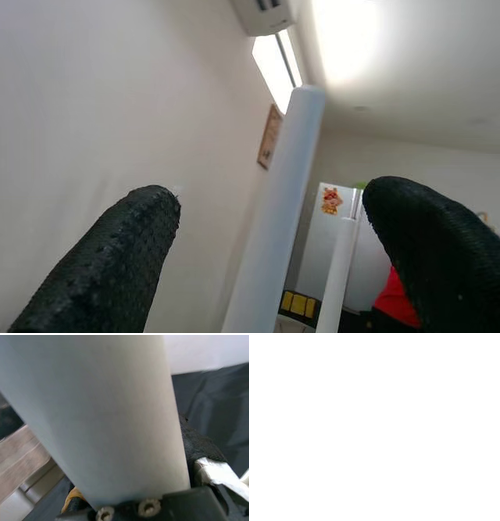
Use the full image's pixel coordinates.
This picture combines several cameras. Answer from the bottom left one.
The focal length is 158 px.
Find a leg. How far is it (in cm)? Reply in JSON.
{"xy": [104, 412], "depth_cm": 4.9}
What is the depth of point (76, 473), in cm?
6.5
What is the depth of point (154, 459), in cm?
6.1
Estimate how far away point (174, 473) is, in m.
0.067
